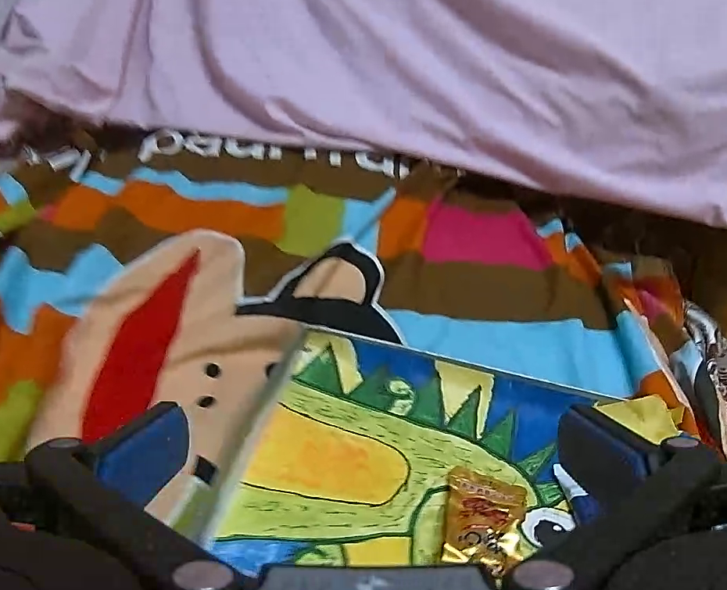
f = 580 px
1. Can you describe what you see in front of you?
Your open gripper is over a colourful cartoon-print blanket, on which lie a painting of a green spiky creature and a shiny gold packet, with a pale pink cloth behind.
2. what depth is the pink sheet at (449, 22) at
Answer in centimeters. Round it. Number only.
66
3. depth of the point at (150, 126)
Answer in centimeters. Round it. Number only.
70
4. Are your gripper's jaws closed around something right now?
No, the jaws are open with nothing held between them.
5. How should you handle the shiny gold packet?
Grip it gently without crushing it.
